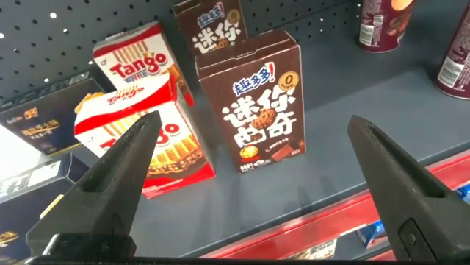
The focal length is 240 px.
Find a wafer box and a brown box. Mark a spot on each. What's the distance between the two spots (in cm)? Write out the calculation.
Wafer box: pixel (180, 168), depth ≈ 28.7 cm
Brown box: pixel (250, 71), depth ≈ 20.5 cm
Difference in the image plane ≈ 12.2 cm
Depth difference = 28.7 - 20.5 = 8.2 cm
Total distance = √(difference in the image plane² + depth difference²) = √(12.2² + 8.2²) = 14.7 cm
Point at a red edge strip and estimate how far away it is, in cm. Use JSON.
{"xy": [281, 241], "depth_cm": 26.2}
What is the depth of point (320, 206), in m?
0.27
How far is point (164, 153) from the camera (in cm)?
26.3
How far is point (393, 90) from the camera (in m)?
0.34
